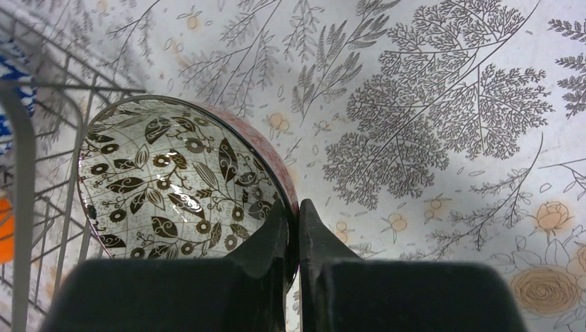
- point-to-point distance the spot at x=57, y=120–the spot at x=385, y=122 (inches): 12.8
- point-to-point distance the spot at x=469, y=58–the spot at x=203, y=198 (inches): 7.1
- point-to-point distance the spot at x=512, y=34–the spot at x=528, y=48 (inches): 0.5
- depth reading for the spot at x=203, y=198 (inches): 7.3
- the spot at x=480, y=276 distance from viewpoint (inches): 1.3
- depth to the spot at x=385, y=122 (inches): 8.0
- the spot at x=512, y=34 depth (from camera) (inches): 6.5
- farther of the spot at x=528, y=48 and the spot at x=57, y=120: spot at x=57, y=120
